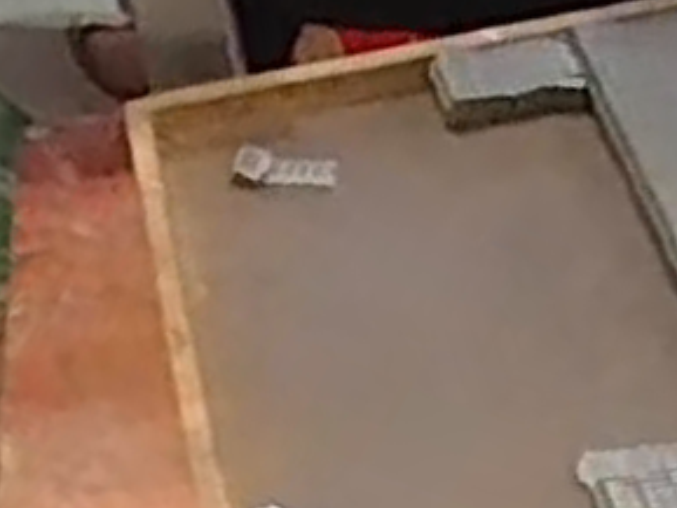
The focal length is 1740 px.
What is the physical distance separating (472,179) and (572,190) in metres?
0.05

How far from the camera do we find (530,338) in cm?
82.8

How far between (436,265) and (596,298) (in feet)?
0.27

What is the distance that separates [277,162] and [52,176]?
0.407ft

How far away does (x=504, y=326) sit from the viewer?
83.9 centimetres

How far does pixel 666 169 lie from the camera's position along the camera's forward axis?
85.2 centimetres

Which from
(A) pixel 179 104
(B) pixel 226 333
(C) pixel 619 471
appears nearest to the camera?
(C) pixel 619 471

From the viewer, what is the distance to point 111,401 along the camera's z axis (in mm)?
822

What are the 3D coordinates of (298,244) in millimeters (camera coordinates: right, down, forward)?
(-20, -5, 877)

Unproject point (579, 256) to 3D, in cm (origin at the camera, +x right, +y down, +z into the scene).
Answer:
(12.1, 0.1, 86.4)

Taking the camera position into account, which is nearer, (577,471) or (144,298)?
(577,471)

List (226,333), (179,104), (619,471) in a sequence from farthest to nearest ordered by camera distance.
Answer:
(179,104)
(226,333)
(619,471)

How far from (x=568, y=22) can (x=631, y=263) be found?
0.16m

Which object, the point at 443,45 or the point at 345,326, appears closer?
the point at 345,326

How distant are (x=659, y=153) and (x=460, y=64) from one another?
0.13 meters

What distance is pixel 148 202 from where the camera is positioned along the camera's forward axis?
0.88 meters

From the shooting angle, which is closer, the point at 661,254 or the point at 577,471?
the point at 577,471

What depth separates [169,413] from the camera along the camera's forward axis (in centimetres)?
80.6

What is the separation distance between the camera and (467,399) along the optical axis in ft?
2.63

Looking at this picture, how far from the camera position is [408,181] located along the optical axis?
90.8cm

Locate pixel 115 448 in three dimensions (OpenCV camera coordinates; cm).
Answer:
(-10.1, 8.9, 79.9)

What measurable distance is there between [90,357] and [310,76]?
205mm

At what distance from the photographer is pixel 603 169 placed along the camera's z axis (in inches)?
34.95
